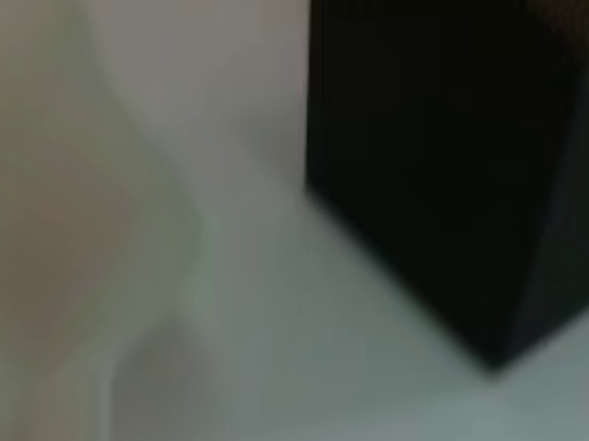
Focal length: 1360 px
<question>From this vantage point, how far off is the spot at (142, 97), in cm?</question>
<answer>34.7</answer>
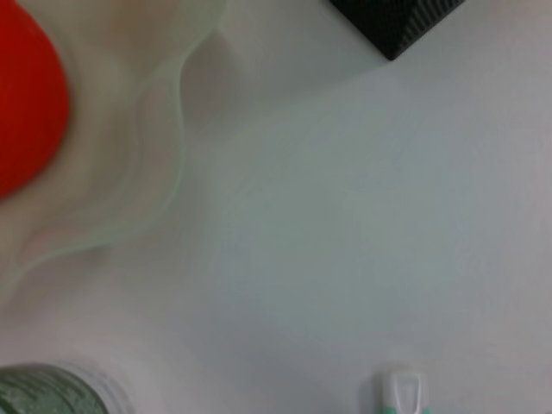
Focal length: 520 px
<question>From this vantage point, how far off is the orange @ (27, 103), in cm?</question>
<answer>18.7</answer>
